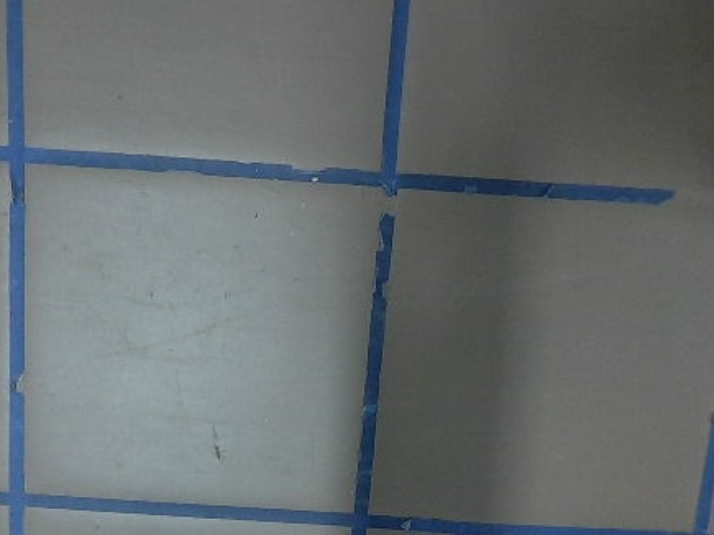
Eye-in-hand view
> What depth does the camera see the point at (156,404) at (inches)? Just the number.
20.1
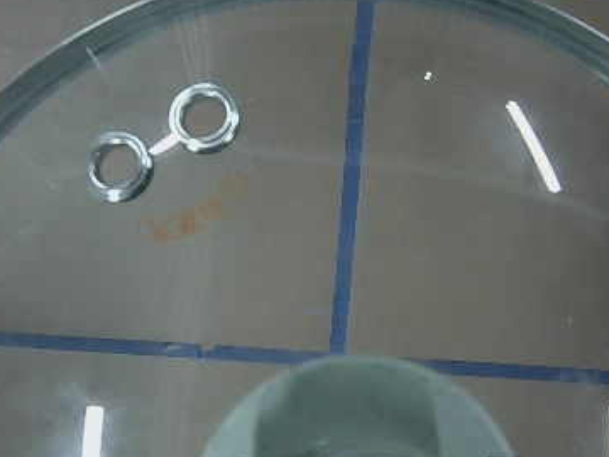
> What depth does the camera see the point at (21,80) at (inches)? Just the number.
7.9
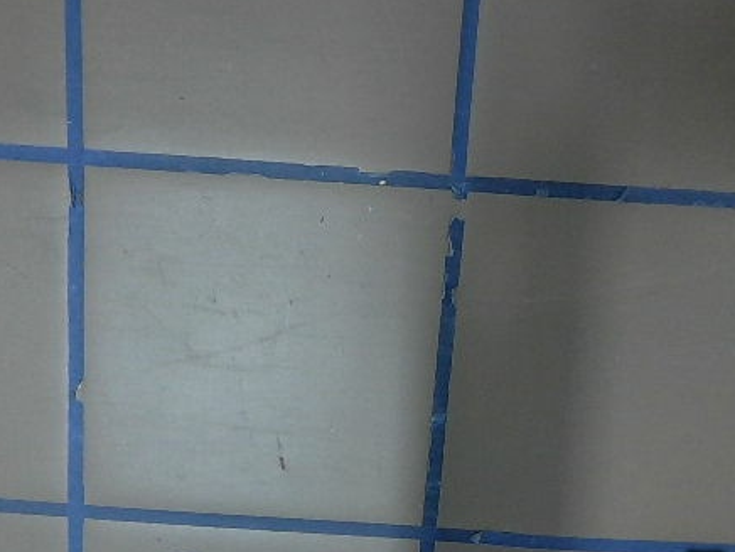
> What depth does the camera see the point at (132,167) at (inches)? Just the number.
19.4
